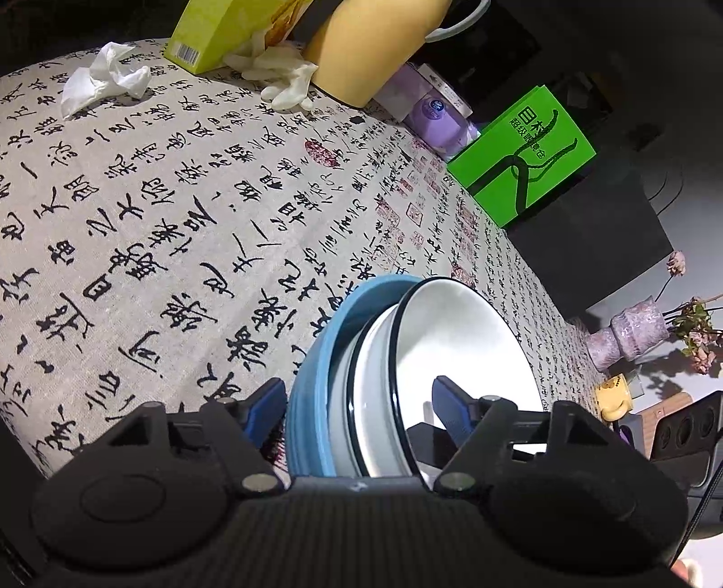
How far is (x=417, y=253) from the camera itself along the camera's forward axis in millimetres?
346

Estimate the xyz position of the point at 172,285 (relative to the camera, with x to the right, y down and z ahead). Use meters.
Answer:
(-0.097, -0.008, 0.155)

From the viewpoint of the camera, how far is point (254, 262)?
0.200 metres

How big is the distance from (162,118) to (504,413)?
0.286m

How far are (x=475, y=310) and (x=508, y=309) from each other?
315 mm

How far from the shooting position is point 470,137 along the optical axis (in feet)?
1.947

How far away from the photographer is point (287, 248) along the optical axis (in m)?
0.221

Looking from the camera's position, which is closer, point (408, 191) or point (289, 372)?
point (289, 372)

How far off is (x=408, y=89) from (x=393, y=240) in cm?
42.0

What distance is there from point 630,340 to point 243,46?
1009 mm

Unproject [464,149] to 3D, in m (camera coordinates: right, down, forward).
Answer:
(0.208, -0.302, 0.606)

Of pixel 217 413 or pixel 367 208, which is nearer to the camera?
pixel 217 413

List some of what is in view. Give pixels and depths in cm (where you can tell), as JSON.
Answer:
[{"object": "worktop", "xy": [158, 204], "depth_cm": 16.9}, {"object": "white bowl", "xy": [456, 343], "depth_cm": 18.5}, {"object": "yellow thermos jug", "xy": [374, 45], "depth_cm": 37.2}, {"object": "green bag", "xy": [523, 153], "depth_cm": 55.8}, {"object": "crumpled tissue", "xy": [104, 81]}, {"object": "blue bowl", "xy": [312, 385]}]

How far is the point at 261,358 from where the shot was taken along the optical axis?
17.1 cm

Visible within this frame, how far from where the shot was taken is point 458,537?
44 millimetres

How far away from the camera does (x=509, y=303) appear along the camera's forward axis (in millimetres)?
467

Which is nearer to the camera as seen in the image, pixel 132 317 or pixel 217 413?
pixel 217 413

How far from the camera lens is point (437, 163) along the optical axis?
0.565 m
